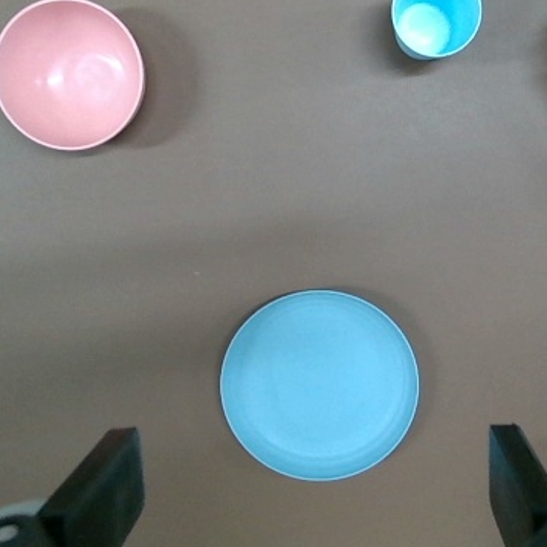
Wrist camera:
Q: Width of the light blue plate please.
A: 0.202 metres
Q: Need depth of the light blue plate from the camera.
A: 0.610 metres
